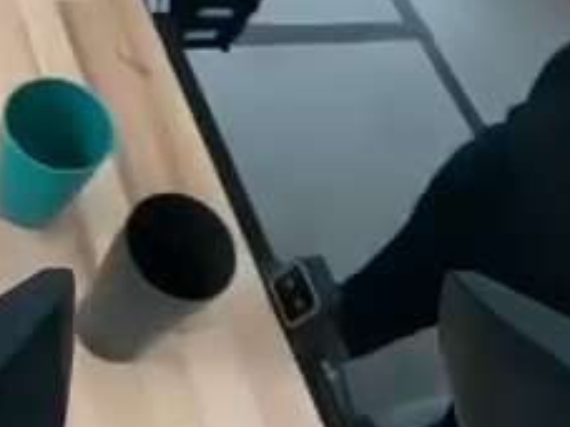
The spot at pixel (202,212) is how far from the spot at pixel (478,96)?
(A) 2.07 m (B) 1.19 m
A
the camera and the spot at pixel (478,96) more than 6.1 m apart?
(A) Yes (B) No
B
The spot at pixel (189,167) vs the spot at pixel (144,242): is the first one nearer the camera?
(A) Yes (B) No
B
